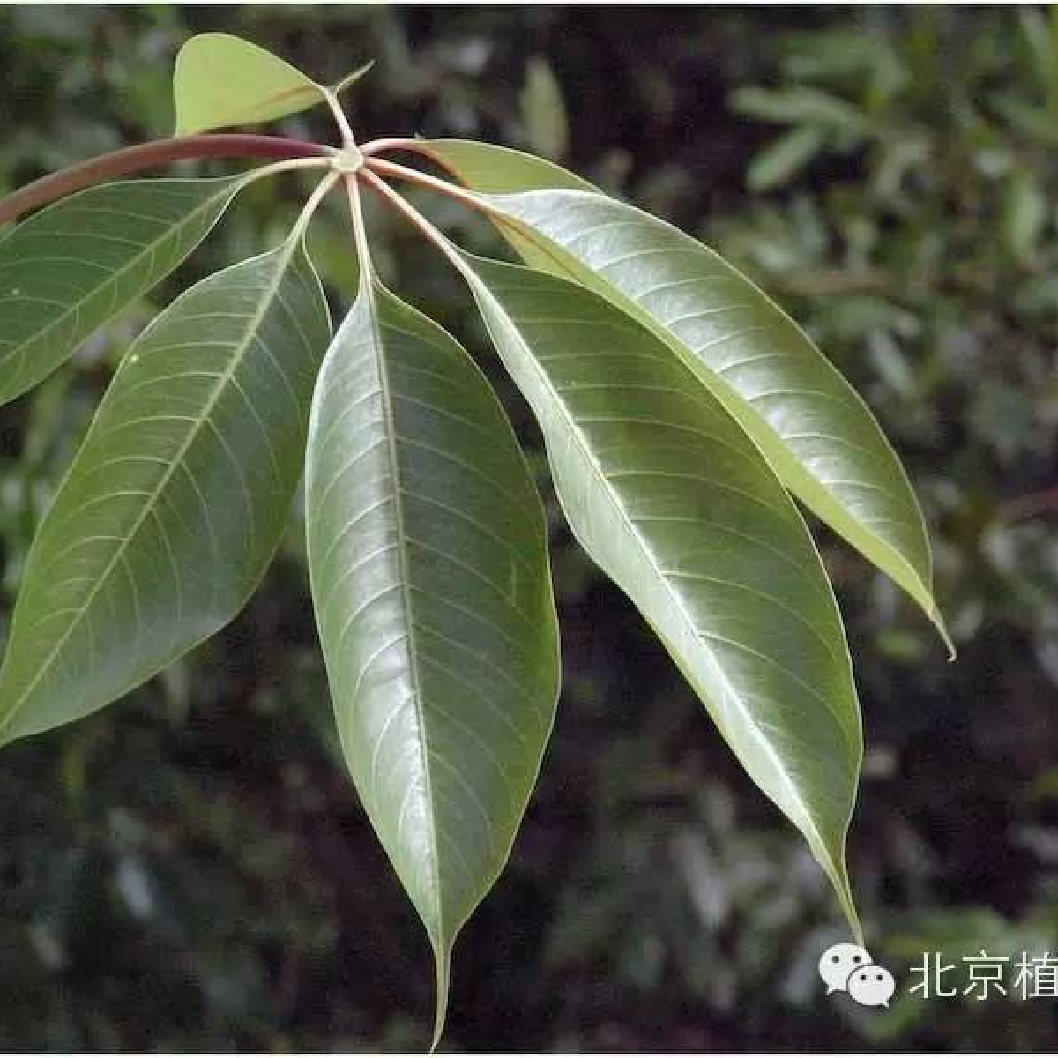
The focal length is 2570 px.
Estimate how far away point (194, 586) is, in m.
0.499
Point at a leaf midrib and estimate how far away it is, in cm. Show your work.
Position in the image: (409, 602)
Opposite edges: (372, 284), (436, 946)
Size in pixels = √((436 − 372)² + (946 − 284)²) = 665 px
Real size ≈ 12.8 cm
Distance from the camera = focal length × real size / size in pixels = 2570 × 12.8 / 665 = 49.5 cm
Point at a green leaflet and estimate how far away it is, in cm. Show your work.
Position in the image: (429, 603)
Opposite edges: (387, 291), (439, 1032)
Size in pixels = √((439 − 387)² + (1032 − 291)²) = 743 px
Real size ≈ 14.1 cm
Distance from the camera = focal length × real size / size in pixels = 2570 × 14.1 / 743 = 48.8 cm
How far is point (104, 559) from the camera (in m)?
0.500
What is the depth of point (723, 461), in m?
0.485
